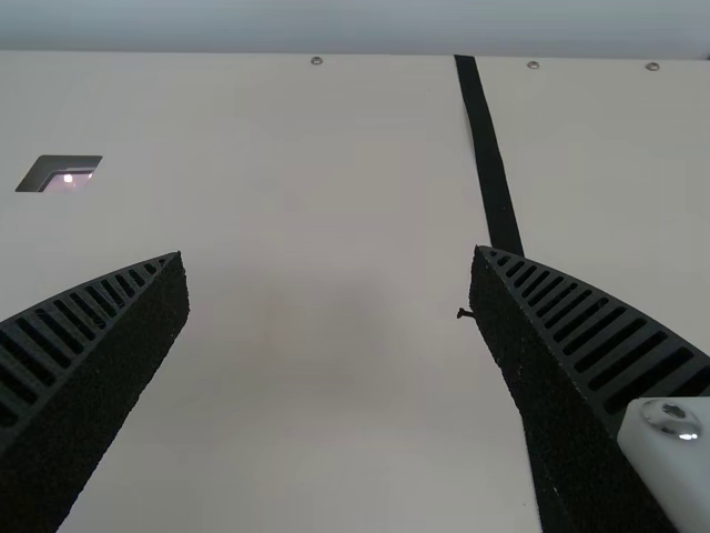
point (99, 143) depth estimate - 43.1 cm
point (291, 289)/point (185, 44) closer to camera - Point (291, 289)
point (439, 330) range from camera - 30.4 cm
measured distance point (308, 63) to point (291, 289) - 32.5 cm
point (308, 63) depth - 52.1 cm
